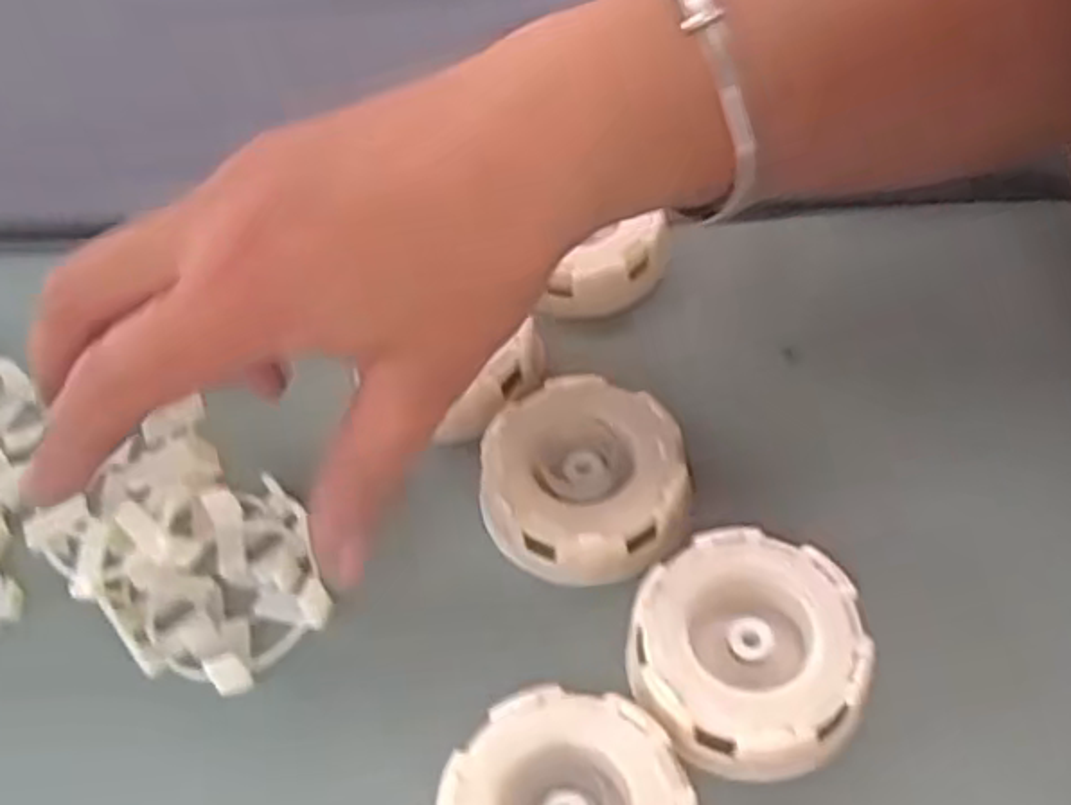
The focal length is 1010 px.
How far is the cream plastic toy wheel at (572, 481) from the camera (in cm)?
30.5
